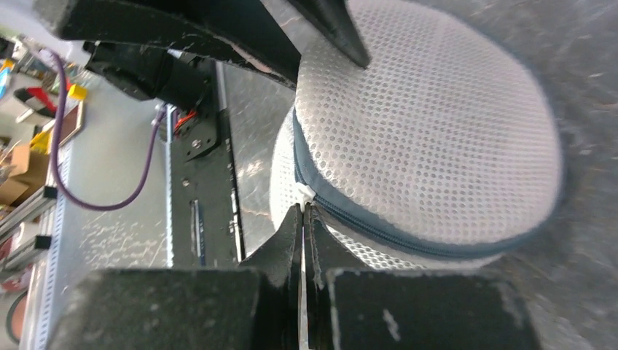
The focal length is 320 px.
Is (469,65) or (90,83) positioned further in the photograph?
(90,83)

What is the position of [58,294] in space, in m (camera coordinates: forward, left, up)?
(0.556, 0.443, -0.211)

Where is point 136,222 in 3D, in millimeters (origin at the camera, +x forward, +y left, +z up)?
(470, 256, -69)

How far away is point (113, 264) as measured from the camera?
18.84 inches

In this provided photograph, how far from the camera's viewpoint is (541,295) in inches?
7.75

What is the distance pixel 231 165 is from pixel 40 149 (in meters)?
2.975

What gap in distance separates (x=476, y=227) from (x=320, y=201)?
69mm

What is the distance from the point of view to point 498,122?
15.9 cm

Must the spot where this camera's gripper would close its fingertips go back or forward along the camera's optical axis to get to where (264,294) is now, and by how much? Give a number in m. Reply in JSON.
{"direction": "back", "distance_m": 0.111}

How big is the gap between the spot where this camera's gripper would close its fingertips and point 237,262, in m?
0.223

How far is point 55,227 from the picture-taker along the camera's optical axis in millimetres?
635

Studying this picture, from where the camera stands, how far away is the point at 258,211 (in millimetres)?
345

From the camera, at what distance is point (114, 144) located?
57.9 centimetres

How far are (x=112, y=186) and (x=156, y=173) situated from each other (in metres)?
0.130

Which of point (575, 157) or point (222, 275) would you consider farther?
point (575, 157)

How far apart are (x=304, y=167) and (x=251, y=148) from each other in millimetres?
244

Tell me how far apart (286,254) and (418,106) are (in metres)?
0.109

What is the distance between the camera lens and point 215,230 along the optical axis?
14.74 inches

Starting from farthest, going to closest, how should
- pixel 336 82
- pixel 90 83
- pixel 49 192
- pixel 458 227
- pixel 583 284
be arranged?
pixel 90 83
pixel 49 192
pixel 583 284
pixel 336 82
pixel 458 227

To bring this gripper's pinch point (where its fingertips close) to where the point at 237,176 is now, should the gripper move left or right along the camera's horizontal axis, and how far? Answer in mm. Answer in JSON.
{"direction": "left", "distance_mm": 82}

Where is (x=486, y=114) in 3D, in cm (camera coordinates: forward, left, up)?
(15.9, -9.1, 3.2)

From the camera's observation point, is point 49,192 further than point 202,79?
Yes

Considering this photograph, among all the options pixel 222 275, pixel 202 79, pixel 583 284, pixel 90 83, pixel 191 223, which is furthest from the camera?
pixel 90 83

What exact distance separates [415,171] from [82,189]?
0.674 m

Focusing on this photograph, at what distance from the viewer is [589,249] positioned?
0.190 meters

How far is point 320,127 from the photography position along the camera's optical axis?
0.146 meters

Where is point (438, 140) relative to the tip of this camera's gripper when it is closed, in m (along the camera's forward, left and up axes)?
(0.002, -0.065, 0.034)
